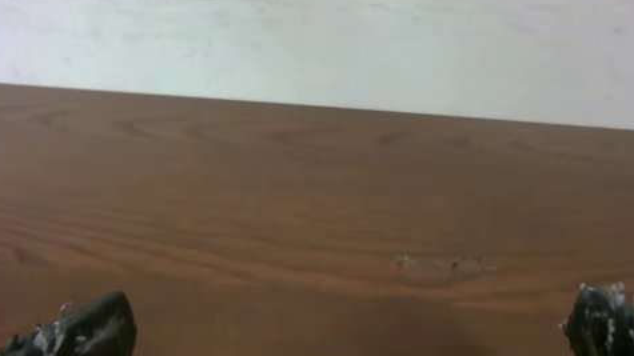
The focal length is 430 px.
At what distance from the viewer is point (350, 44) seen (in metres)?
0.575

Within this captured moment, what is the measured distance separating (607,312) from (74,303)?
33.4 centimetres

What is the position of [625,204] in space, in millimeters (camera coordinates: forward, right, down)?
(418, 313, 27)

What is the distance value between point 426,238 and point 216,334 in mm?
190

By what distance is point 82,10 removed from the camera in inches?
23.91

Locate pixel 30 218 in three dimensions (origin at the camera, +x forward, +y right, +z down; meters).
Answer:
(0.399, -0.255, 0.036)

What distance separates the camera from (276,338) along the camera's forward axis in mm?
290

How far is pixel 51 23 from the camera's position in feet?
2.051

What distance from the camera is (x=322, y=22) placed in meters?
0.566

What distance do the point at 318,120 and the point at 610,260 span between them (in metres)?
0.366

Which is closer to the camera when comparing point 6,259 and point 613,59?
point 6,259

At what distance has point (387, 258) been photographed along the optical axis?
35.5cm

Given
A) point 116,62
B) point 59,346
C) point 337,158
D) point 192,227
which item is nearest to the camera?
point 59,346

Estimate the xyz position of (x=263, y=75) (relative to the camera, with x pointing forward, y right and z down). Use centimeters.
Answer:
(61.7, -7.4, -14.5)

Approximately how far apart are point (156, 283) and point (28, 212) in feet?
0.547

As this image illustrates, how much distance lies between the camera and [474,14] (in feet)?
1.742

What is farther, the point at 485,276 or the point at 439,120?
the point at 439,120

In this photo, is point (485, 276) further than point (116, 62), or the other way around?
point (116, 62)

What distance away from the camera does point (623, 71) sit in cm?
53.7

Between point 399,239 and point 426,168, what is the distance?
13.1 centimetres

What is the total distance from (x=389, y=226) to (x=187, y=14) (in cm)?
40.5

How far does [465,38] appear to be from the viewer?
548 millimetres

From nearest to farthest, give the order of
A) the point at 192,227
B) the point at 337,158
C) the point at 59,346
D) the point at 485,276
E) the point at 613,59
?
the point at 59,346, the point at 485,276, the point at 192,227, the point at 337,158, the point at 613,59
